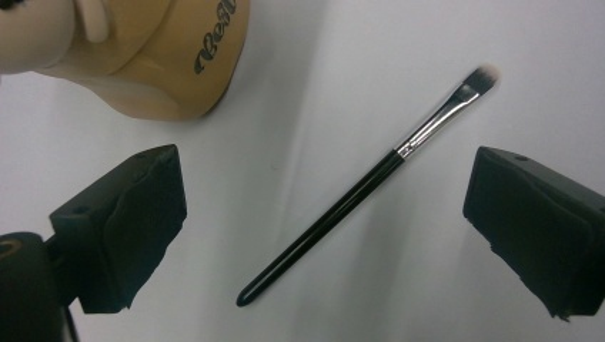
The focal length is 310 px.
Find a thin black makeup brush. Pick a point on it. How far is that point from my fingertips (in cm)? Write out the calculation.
Where the fingertips would meet: pixel (330, 176), depth ≈ 11.2 cm
Thin black makeup brush: pixel (364, 188), depth ≈ 13.9 cm
Ahead = object depth - fingertip depth = 13.9 - 11.2 = 2.7 cm
Right of the fingertips ≈ 1.8 cm
Down from the fingertips ≈ 0.6 cm
Total distance = √(ahead² + right² + down²) = √(2.7² + 1.8² + 0.6²) = 3.3 cm
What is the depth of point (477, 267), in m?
0.14
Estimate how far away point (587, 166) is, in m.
0.13
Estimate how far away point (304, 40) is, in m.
0.14
